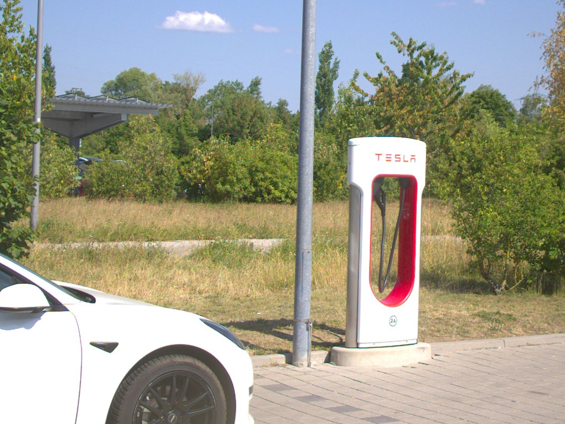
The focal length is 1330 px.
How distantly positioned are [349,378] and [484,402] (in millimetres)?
1106

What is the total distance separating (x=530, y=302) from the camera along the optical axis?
14591mm

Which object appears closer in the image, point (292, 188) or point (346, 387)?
point (346, 387)

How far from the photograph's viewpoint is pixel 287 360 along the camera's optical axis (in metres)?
10.5

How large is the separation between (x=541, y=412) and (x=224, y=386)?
10.1ft

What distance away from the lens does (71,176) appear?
3555 centimetres

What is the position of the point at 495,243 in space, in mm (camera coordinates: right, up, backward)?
(2365, -352, -14679)

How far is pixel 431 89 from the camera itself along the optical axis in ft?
139

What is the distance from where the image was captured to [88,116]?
59864 mm

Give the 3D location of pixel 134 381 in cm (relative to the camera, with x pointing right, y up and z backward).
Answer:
(-74, -84, -666)

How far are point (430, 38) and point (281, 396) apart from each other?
33.7 meters

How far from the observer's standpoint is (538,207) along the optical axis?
577 inches

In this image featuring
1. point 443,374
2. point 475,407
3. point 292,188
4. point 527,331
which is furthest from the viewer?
point 292,188

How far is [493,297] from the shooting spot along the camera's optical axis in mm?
14854

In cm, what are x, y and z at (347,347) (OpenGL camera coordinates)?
(55, -113, -1117)

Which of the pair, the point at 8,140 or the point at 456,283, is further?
the point at 456,283

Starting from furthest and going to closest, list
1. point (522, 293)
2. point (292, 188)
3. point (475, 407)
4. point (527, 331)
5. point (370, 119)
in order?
1. point (370, 119)
2. point (292, 188)
3. point (522, 293)
4. point (527, 331)
5. point (475, 407)

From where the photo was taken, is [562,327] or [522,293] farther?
[522,293]

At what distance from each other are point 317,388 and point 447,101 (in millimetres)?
32104

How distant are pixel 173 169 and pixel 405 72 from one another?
10.3 metres

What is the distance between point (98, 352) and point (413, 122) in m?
35.2

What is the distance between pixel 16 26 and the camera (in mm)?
33709

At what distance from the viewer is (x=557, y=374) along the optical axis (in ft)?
35.0
